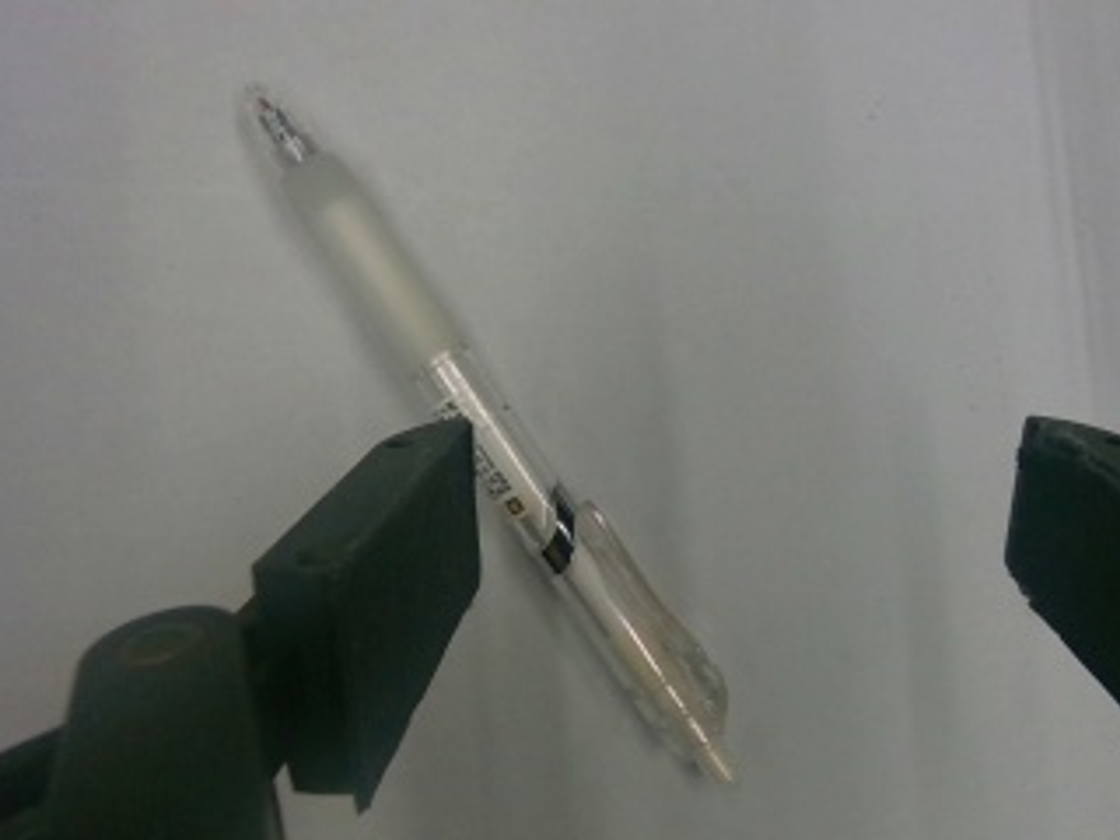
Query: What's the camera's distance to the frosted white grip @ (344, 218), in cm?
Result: 12.9
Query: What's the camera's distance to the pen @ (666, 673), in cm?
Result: 14.0
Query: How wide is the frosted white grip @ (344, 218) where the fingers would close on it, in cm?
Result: 1.1
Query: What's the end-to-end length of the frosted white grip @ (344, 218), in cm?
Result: 3.9
